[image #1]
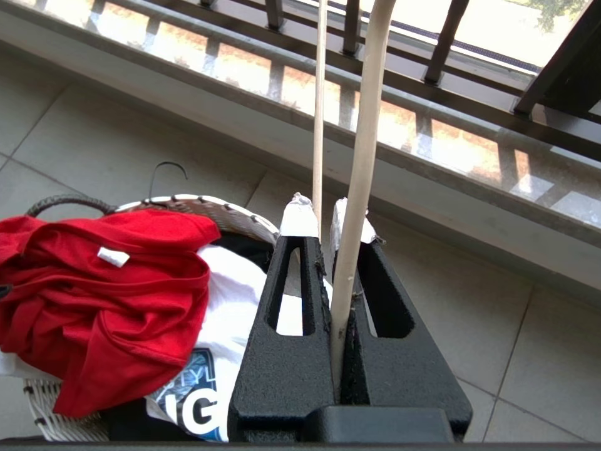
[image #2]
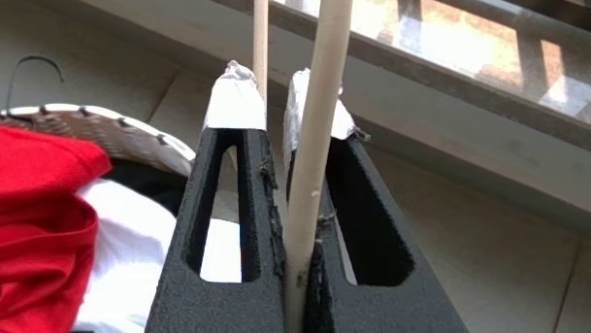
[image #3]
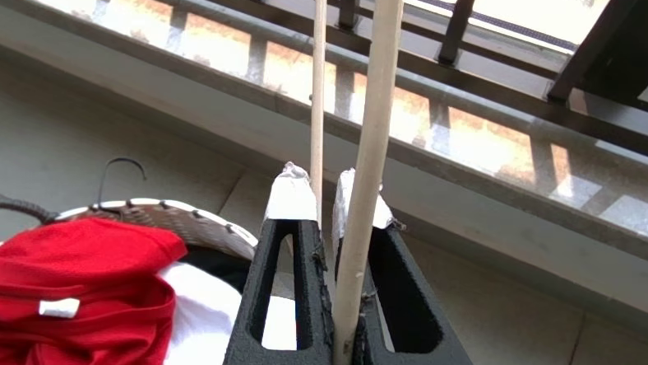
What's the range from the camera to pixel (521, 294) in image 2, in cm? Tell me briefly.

Around 83.2 centimetres.

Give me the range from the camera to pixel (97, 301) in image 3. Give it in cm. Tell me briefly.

Close to 44.9 centimetres.

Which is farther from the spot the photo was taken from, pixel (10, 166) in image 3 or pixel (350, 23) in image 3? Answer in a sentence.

It's pixel (10, 166) in image 3.

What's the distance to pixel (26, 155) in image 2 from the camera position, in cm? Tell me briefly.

Close to 46.4 centimetres.

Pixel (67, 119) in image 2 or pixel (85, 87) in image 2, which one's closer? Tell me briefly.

Should be pixel (67, 119) in image 2.

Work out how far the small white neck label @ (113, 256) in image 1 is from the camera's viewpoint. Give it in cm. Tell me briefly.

41.4 centimetres.

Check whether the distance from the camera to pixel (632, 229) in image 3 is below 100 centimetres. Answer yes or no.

Yes

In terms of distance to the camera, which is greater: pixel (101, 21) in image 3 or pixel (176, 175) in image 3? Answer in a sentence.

Pixel (176, 175) in image 3 lies farther out.

